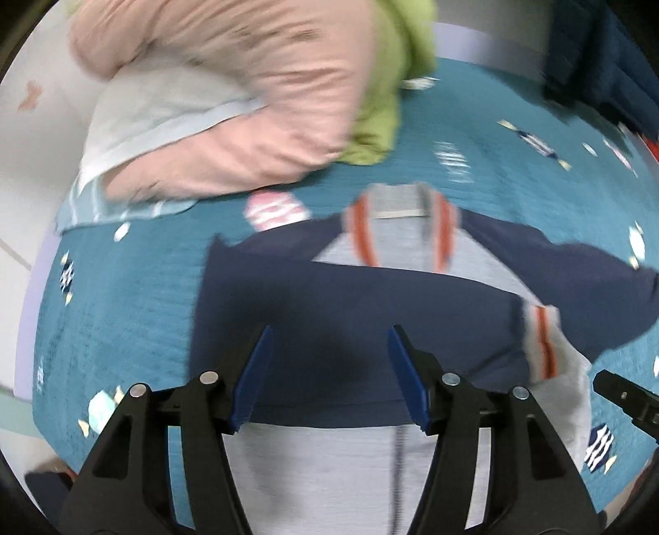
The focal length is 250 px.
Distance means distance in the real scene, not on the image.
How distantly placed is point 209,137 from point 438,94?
1.579 ft

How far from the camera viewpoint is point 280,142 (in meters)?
0.249

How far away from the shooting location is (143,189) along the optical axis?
29.7 centimetres

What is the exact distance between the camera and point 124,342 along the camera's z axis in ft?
0.810

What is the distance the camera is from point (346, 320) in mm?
229

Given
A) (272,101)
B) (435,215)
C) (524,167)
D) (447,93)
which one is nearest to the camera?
(272,101)

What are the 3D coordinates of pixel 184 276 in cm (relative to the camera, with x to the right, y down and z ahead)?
(-18.7, 1.5, 28.3)

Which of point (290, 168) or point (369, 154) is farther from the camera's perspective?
point (369, 154)

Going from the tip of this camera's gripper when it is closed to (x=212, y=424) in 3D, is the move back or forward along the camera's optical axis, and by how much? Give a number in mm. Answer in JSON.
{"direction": "back", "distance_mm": 78}

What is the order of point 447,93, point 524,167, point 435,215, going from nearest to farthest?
point 435,215
point 524,167
point 447,93

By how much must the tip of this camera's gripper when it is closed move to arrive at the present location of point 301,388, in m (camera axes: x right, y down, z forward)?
(-0.025, 0.075, 0.073)

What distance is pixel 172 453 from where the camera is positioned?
180mm

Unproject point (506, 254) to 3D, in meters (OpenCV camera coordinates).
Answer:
(0.209, -0.012, 0.247)

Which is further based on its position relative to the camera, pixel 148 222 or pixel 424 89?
pixel 424 89

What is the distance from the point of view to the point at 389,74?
27.7 cm

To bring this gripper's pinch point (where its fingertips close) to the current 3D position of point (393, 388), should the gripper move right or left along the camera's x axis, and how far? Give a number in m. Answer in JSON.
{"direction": "right", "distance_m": 0.055}

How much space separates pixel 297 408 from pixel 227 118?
0.326 meters

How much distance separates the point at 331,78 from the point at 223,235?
228 millimetres

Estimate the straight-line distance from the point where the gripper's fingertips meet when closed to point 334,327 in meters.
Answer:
0.100

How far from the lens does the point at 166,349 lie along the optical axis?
0.241 meters

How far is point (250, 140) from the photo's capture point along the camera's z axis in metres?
0.253

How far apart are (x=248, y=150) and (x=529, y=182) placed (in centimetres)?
42.2

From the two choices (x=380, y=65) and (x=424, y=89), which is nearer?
(x=380, y=65)

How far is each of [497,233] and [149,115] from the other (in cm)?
48.3

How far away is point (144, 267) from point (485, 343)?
44.2cm

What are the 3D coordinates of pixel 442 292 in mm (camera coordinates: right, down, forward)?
(111, 27, 230)

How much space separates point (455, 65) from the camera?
52.1cm
